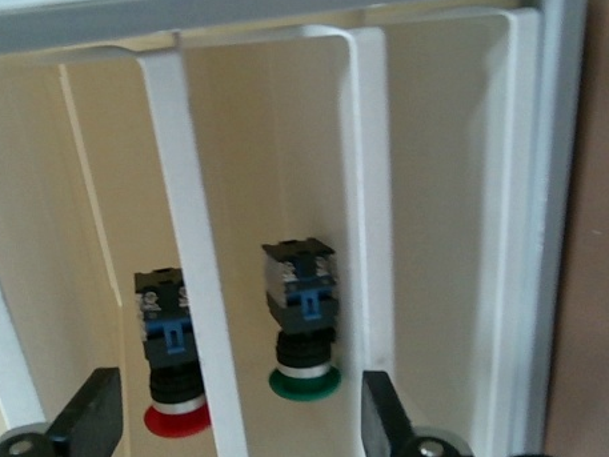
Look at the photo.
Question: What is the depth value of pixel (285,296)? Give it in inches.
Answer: About 10 inches

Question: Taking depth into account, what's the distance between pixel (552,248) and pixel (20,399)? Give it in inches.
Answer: About 8 inches

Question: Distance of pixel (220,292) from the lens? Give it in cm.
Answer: About 18 centimeters

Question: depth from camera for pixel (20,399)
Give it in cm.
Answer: About 16 centimeters

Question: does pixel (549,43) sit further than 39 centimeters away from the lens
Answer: No

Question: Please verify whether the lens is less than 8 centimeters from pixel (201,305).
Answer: No

